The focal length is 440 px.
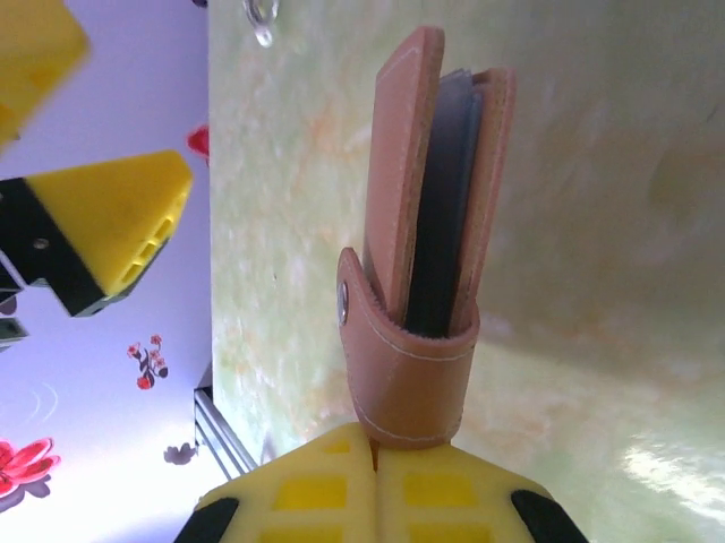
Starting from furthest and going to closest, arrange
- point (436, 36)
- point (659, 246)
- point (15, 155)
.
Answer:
point (15, 155) → point (659, 246) → point (436, 36)

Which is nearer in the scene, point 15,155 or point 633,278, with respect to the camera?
point 633,278

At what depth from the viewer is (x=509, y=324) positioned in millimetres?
159

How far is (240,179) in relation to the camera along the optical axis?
1.290ft

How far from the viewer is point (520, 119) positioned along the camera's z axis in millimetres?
151

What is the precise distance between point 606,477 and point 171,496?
0.615 m

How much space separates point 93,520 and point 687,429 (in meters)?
0.654

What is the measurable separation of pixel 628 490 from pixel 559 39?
5.44 inches

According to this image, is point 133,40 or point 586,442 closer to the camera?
point 586,442

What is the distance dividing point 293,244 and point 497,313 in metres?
0.179

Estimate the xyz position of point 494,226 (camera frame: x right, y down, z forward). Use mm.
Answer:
(47, -17, 163)

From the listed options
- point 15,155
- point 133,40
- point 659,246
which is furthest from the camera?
point 133,40

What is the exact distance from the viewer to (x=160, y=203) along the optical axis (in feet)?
0.595

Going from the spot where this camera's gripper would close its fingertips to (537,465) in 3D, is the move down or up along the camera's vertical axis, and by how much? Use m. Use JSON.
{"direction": "down", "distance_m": 0.031}

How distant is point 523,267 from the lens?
15.3cm

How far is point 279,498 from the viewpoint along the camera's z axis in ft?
0.217

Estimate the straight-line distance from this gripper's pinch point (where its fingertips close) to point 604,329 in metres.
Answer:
0.081

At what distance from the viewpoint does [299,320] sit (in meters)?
0.306

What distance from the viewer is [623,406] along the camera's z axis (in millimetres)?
127

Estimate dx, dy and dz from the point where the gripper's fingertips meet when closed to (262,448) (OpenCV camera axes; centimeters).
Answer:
(-9.2, 11.8, 29.2)

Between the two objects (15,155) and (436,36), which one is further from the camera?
(15,155)

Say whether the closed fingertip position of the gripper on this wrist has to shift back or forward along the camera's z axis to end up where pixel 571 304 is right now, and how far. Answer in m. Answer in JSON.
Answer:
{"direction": "forward", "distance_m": 0.046}

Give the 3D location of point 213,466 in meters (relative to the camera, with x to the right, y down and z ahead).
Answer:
(-0.185, 0.236, 0.531)

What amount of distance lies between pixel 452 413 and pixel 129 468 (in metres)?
0.615

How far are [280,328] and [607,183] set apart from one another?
0.258m

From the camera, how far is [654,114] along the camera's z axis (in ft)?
0.381

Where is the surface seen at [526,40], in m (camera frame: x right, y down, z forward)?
(0.054, -0.078, 0.147)
